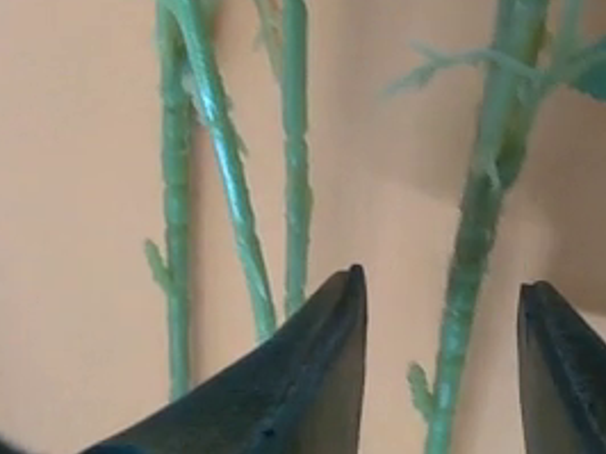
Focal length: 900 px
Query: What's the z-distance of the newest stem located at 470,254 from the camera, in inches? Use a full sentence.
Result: The newest stem located at 470,254 has a depth from the camera of 6.1 in.
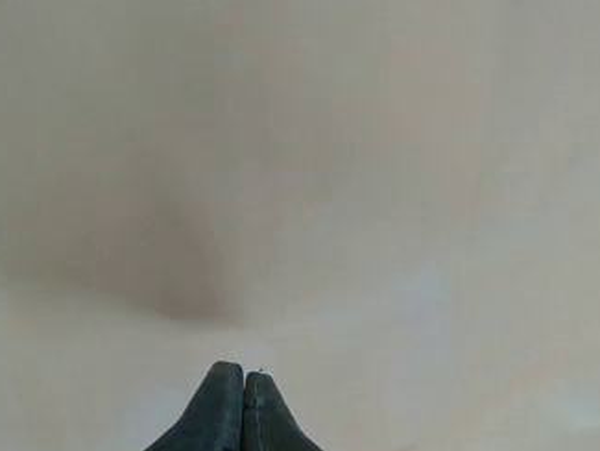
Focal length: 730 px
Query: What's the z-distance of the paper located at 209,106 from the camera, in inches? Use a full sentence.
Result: The paper located at 209,106 has a depth from the camera of 6.0 in.
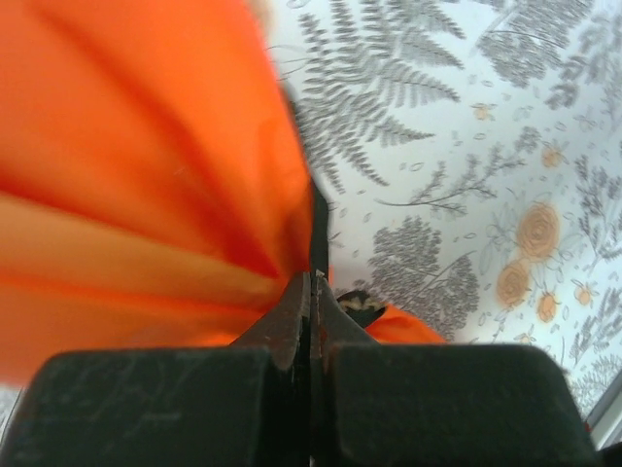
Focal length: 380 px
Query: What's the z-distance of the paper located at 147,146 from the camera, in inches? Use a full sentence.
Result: The paper located at 147,146 has a depth from the camera of 5.5 in.
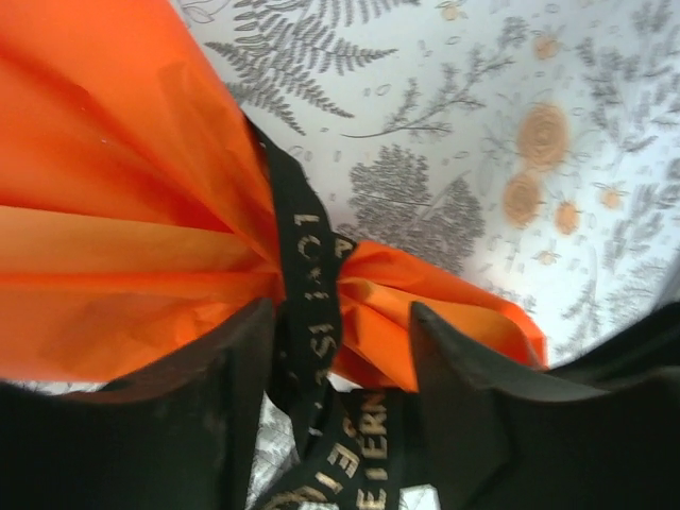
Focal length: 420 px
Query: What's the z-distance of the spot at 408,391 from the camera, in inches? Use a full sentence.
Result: The spot at 408,391 has a depth from the camera of 7.0 in.
